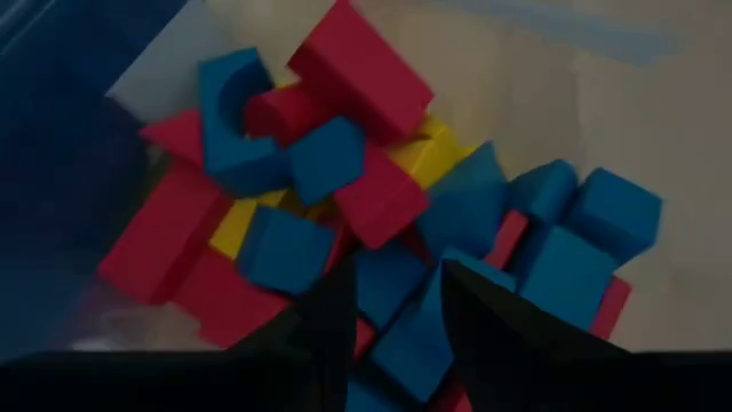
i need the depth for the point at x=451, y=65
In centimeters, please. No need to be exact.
24 cm

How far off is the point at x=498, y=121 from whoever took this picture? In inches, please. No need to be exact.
9 in

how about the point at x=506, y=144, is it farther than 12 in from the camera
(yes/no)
No

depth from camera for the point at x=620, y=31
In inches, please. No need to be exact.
9 in

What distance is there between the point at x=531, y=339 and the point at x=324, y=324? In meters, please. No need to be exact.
0.04 m

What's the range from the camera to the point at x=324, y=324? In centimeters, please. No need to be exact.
7 cm

